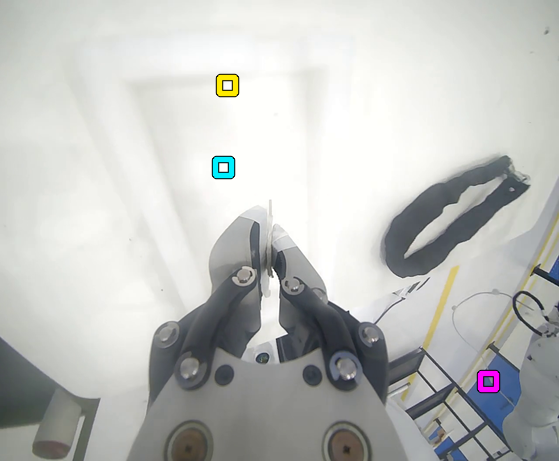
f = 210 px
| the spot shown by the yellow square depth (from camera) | 15.6 centimeters |
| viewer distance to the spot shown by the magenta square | 259.5 centimeters |
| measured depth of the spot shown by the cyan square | 18.2 centimeters |
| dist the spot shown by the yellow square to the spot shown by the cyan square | 6.3 centimeters |
